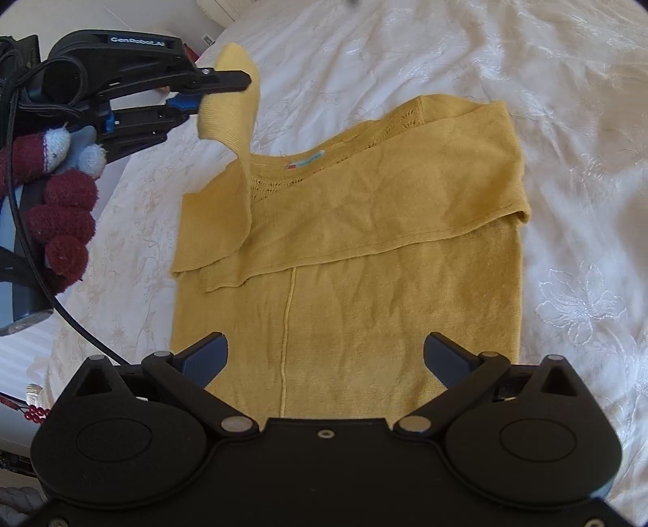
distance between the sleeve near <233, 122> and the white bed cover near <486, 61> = 32cm.
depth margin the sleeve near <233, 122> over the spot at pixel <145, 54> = 8cm.
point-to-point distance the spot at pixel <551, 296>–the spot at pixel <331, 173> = 25cm.
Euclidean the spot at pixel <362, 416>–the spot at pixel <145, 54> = 28cm.
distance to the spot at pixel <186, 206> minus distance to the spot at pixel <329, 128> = 10cm.
